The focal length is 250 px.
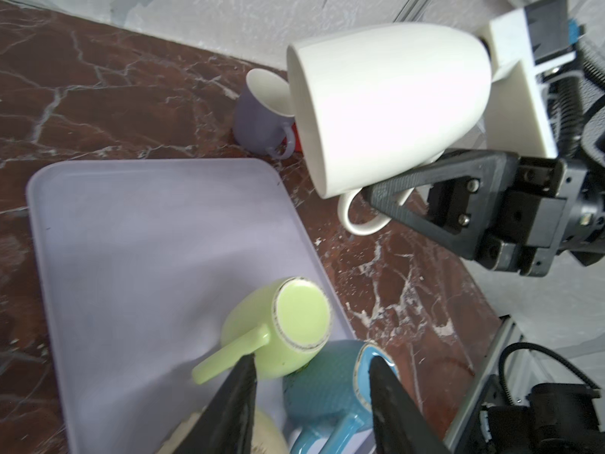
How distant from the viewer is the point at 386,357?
225 millimetres

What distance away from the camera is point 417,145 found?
0.135 m

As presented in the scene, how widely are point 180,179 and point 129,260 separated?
0.368 feet

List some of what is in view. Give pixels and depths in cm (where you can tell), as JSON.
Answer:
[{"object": "teapot", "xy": [270, 435], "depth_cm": 17.8}, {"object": "red mug", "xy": [297, 143]}]

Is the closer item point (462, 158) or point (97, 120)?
point (462, 158)

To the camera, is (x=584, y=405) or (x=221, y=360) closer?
(x=221, y=360)

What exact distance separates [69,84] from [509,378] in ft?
2.631

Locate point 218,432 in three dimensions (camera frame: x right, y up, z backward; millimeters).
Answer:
(-20, -47, -63)

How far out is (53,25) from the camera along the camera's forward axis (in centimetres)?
34.5

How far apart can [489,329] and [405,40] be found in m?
0.615

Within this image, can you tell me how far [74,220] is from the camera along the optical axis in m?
0.254

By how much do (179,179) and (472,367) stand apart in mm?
561

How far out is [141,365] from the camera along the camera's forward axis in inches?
8.98

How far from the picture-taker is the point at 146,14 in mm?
433

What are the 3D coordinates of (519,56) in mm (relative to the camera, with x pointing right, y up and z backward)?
(124, 91, -138)

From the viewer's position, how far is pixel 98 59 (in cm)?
35.4

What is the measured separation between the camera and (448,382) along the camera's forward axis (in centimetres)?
40.0

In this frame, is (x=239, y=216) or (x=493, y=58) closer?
(x=493, y=58)
